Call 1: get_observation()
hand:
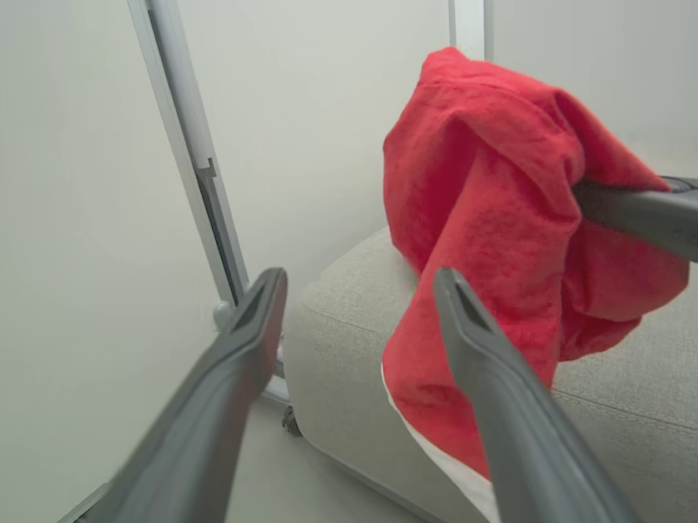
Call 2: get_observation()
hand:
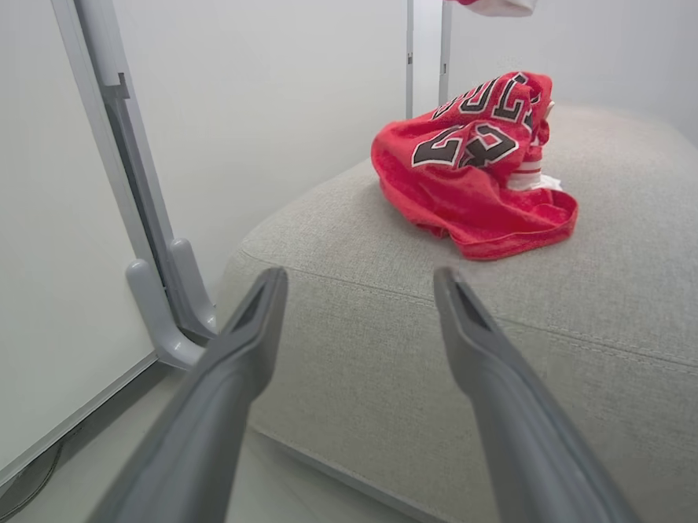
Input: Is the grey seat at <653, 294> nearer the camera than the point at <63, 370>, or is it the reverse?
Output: The grey seat at <653, 294>
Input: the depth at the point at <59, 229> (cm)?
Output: Roughly 50 cm
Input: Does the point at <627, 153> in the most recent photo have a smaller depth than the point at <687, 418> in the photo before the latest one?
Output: Nope
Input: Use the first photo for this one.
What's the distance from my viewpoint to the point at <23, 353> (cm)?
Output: Roughly 51 cm
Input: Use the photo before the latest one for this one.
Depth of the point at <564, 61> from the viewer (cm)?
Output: Roughly 110 cm
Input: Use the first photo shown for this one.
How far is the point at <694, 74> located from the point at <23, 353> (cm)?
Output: Roughly 150 cm
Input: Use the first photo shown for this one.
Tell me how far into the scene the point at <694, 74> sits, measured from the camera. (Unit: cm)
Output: Roughly 90 cm
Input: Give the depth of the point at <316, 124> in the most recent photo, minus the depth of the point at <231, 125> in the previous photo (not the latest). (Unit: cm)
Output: 23 cm
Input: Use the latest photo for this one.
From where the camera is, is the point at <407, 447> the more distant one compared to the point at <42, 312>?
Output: Nope
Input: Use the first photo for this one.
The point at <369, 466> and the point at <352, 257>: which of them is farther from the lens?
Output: The point at <352, 257>
